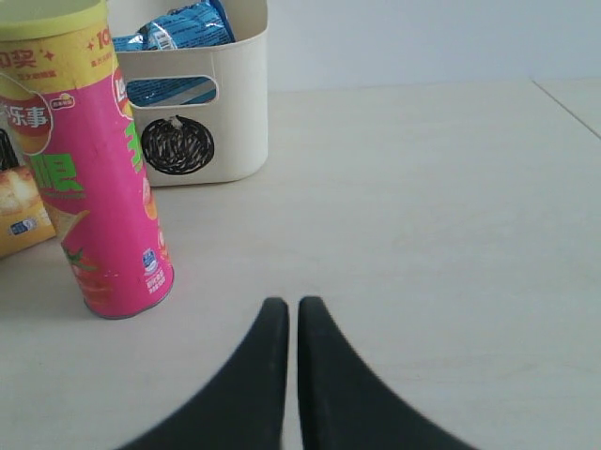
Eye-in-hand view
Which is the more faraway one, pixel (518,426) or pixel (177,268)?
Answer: pixel (177,268)
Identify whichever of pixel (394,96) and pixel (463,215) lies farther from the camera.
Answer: pixel (394,96)
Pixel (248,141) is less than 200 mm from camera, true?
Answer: nope
